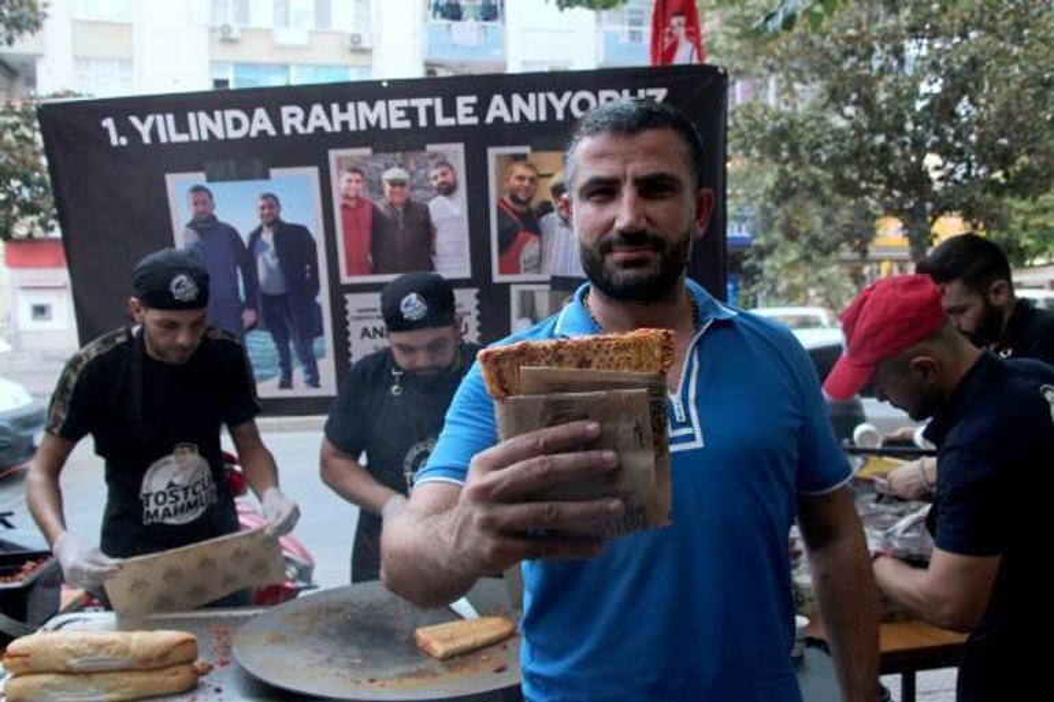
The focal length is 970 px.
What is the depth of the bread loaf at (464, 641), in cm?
234.2
